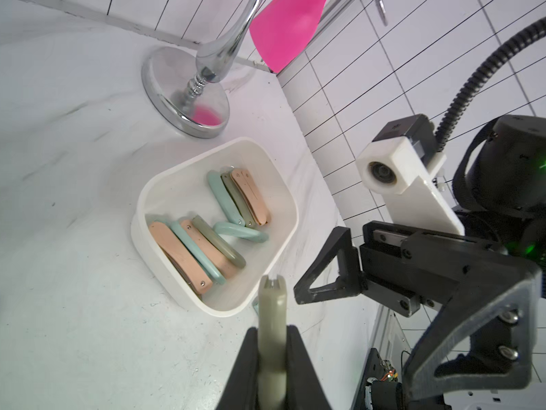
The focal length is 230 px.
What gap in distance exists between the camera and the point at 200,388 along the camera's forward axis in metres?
0.252

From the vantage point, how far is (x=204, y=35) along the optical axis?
1.604ft

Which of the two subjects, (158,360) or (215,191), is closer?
(158,360)

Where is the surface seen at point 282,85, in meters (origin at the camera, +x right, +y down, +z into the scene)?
(0.029, -0.357, 0.738)

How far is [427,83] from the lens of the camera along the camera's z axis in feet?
1.824

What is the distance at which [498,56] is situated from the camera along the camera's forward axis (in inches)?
4.97

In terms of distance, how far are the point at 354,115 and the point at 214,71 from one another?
0.443 m

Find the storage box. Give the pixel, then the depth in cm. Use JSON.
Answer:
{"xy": [151, 262], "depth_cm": 21.9}

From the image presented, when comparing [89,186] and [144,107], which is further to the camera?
[144,107]

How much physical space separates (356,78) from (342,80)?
36 mm

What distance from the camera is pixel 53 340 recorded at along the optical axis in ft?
0.594

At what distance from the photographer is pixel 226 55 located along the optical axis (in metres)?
0.322

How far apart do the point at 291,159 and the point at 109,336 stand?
492 mm

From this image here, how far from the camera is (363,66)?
2.020 feet

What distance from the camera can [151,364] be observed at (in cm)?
22.6

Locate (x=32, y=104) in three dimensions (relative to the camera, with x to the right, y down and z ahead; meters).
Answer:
(-0.246, -0.096, 0.225)

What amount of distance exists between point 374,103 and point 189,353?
2.153 feet

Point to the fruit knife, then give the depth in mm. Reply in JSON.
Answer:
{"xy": [272, 320], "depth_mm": 74}

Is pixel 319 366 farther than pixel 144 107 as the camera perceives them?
Yes
